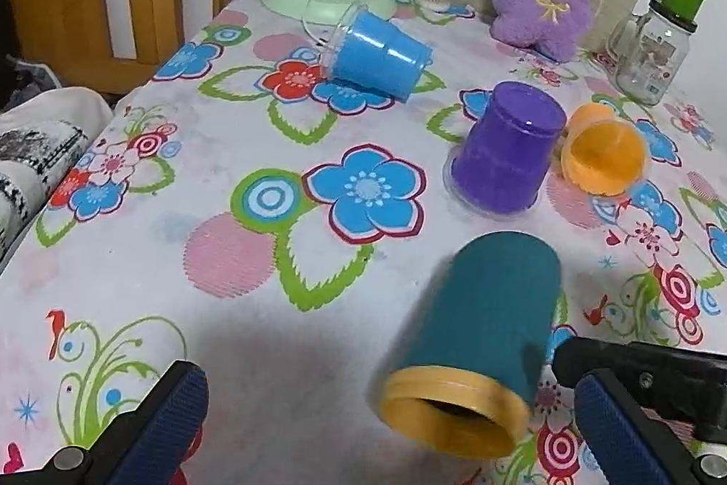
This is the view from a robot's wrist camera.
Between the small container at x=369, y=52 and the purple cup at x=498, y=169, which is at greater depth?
the small container
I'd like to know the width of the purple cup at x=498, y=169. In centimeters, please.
6.0 cm
